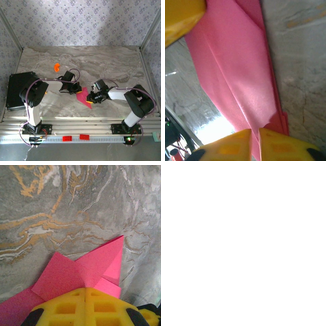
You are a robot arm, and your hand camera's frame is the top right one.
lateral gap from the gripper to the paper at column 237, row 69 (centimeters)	left 1.2
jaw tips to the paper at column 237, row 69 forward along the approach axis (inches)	0.4
